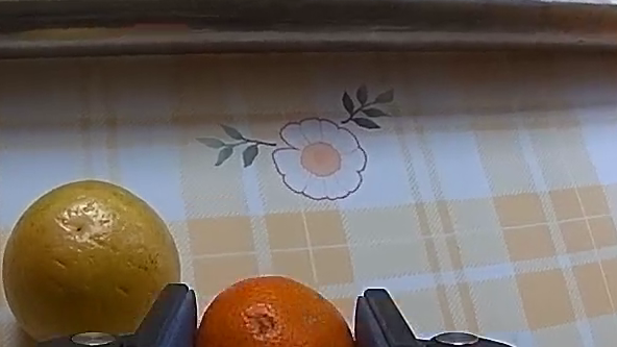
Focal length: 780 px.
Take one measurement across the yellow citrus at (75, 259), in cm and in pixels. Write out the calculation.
Real size ≈ 4.4 cm
Edges: (3, 266), (177, 250)
Size in pixels = √((177 − 3)² + (266 − 250)²) = 175 px
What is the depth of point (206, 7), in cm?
24.5
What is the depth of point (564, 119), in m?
0.287
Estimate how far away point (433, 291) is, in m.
0.239
